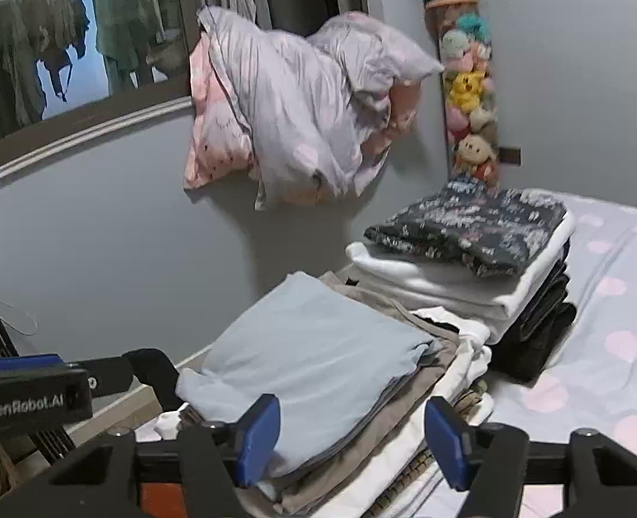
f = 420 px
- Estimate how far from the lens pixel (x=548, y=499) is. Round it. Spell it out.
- thirty-six centimetres
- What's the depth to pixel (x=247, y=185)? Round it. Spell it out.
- one hundred forty-eight centimetres
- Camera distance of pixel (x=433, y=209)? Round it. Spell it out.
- sixty-four centimetres
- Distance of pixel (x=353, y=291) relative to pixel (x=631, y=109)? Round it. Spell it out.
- one hundred sixty-six centimetres
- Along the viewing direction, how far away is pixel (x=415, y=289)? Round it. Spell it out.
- fifty-six centimetres
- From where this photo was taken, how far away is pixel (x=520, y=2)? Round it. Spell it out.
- one hundred fifty-six centimetres
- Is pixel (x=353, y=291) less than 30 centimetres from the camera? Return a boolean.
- false
